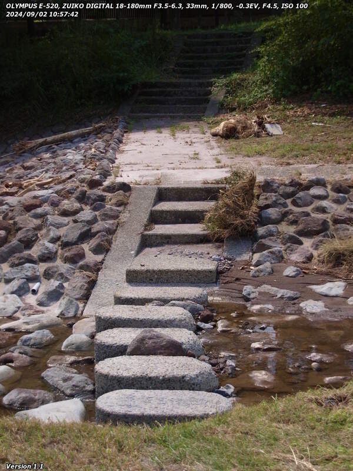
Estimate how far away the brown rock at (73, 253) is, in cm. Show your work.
Edges: (60, 255), (85, 255)
Physical size ~ 23.5 cm
Apparent size = 85 - 60 = 25 px
Focal length ~ 630 px
Distance = focal length * physical size / apparent size = 630 * 23.5 / 25 = 592.2 cm
